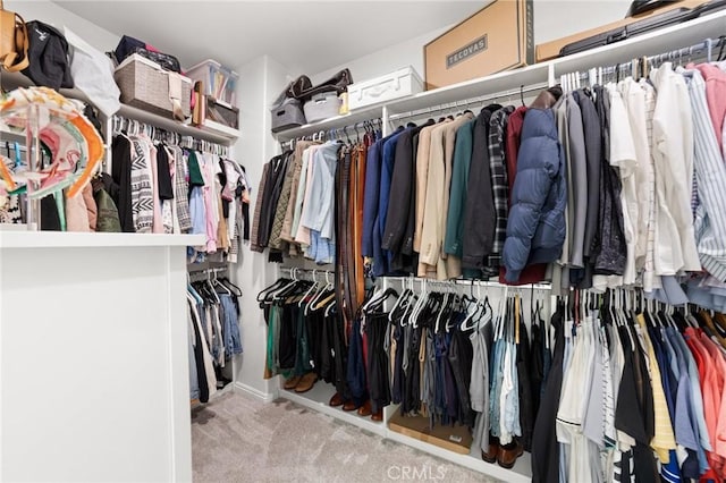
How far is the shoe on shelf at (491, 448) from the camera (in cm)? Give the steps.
Edge pixels: (495, 437), (487, 462)
Actual span ≈ 13.7 cm
Span in the image = √((495 − 487)² + (462 − 437)²) = 26 px
Focal length ≈ 310 px
Depth = focal length × actual span / span in the image = 310 × 13.7 / 26 = 163.3 cm
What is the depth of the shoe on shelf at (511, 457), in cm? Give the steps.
Edge pixels: (510, 443), (510, 469)
Actual span ≈ 13.3 cm
Span in the image = 469 − 443 = 26 px
Depth = focal length × actual span / span in the image = 310 × 13.3 / 26 = 158.6 cm
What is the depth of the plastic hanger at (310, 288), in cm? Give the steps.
Edge pixels: (315, 270), (299, 306)
Actual span ≈ 29.1 cm
Span in the image = √((315 − 299)² + (306 − 270)²) = 39 px
Depth = focal length × actual span / span in the image = 310 × 29.1 / 39 = 231.3 cm
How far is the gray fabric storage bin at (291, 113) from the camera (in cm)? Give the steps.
Edge pixels: (270, 121), (306, 121)
Actual span ≈ 26.0 cm
Span in the image = 306 − 270 = 36 px
Depth = focal length × actual span / span in the image = 310 × 26.0 / 36 = 223.9 cm
